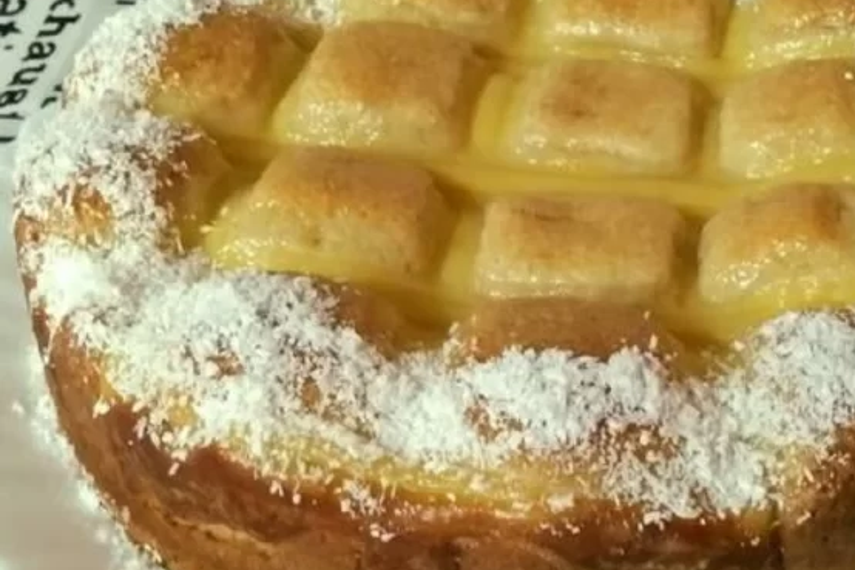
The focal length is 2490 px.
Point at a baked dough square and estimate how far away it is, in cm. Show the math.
Pixel: (335, 218)
Edge pixels: (215, 221), (449, 218)
Apparent span = √((449 - 215)² + (221 - 218)²) = 234 px
Physical span ≈ 5.4 cm
Depth = focal length × physical span / apparent span = 2490 × 5.4 / 234 = 57.5 cm
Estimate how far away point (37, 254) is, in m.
0.570
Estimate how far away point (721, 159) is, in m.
0.612
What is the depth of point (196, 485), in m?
0.523
